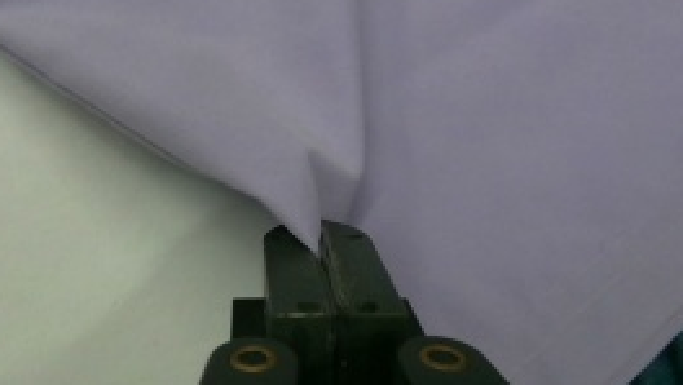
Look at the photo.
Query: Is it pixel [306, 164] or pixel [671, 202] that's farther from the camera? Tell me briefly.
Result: Probably pixel [671, 202].
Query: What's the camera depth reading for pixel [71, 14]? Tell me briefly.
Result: Looks like 101 mm.
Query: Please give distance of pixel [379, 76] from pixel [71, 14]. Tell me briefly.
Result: approx 62 mm
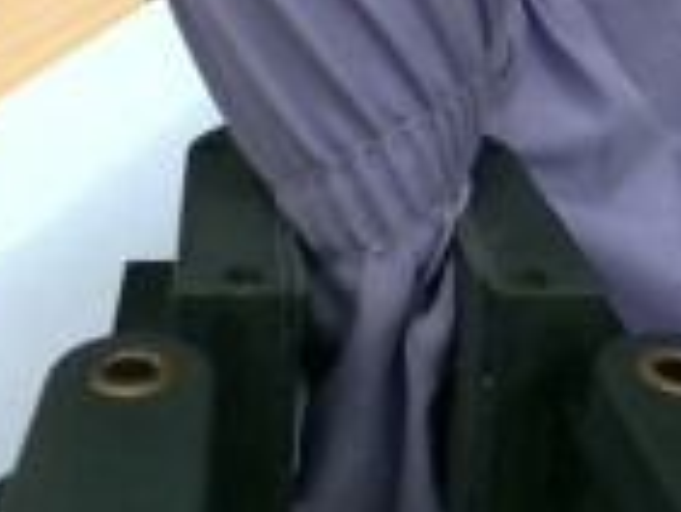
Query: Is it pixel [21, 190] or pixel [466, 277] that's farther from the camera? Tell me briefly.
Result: Probably pixel [21, 190].
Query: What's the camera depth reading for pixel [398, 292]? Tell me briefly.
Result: Looks like 89 mm.
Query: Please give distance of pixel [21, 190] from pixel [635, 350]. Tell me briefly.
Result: approx 258 mm
